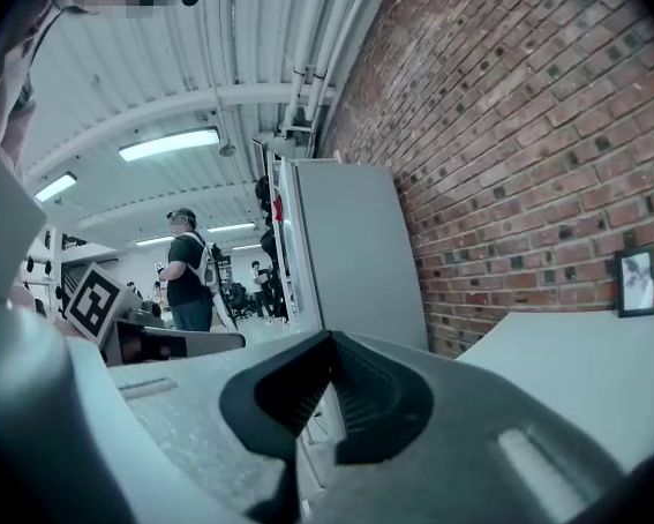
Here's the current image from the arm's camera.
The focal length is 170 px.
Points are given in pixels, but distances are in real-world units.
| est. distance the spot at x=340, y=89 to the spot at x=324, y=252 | 1568mm. |
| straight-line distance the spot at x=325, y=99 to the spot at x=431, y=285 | 1890mm. |
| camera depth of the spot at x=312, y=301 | 618mm. |
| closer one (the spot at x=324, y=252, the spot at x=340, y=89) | The spot at x=324, y=252. |
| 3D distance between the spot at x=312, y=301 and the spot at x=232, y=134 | 2369mm. |
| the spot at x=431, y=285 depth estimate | 768mm. |
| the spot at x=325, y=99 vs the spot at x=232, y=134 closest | The spot at x=325, y=99. |
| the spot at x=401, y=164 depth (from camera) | 782mm. |
